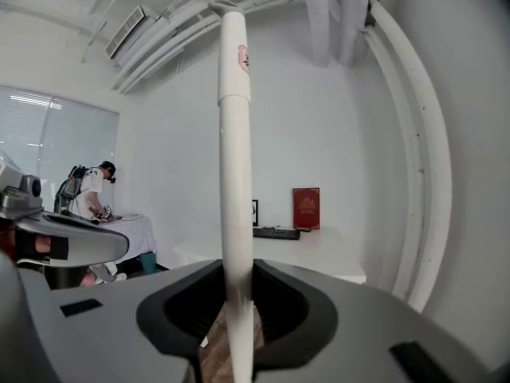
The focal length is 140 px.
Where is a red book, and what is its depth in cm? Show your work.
Position in the image: (305, 198)
Edge pixels: (293, 208), (319, 208)
Span in the image = 319 - 293 = 26 px
Real span ≈ 17.0 cm
Distance from the camera = focal length × real span / span in the image = 140 × 17.0 / 26 = 91.5 cm
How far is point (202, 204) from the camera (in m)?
1.305
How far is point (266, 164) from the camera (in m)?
1.051
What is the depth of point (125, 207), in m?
1.872
